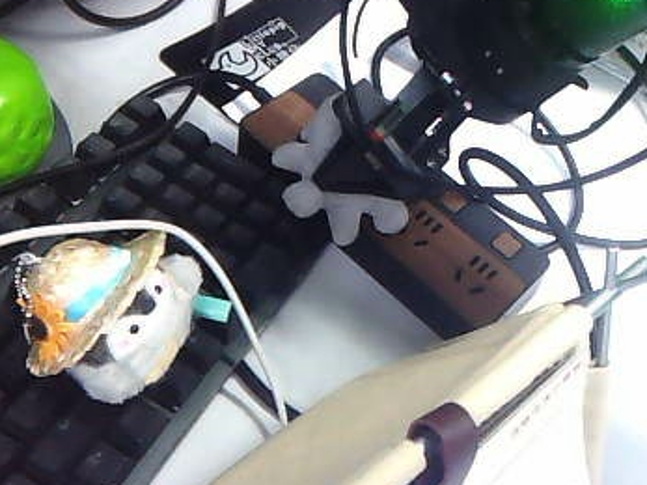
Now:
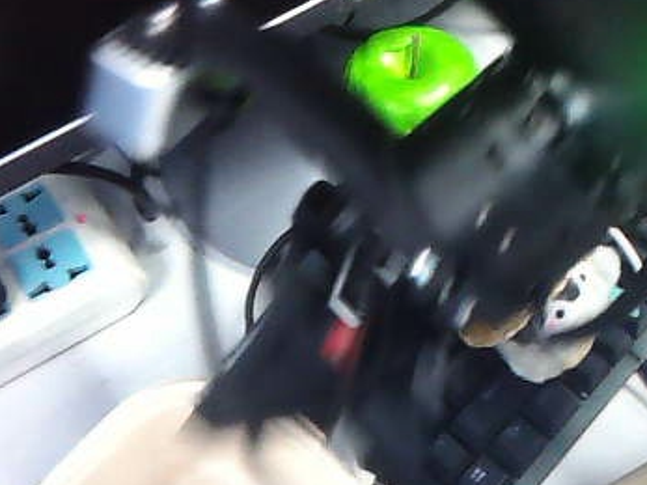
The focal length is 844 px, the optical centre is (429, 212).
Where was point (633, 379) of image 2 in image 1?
[229, 383]
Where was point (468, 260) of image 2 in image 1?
moved
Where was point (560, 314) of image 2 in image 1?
[134, 329]
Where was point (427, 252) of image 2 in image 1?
moved
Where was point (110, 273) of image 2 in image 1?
out of view
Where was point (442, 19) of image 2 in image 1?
[11, 23]
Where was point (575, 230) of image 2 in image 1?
moved
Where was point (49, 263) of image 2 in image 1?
out of view
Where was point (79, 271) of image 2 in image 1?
out of view
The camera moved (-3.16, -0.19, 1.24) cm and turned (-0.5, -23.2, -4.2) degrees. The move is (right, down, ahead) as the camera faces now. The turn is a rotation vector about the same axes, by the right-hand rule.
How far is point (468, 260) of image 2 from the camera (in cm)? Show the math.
Same point in image 1: it moved, so can't triangulate
Depth ≈ 21.8 cm
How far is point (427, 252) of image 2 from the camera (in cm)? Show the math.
Same point in image 1: it moved, so can't triangulate
Depth ≈ 21.8 cm
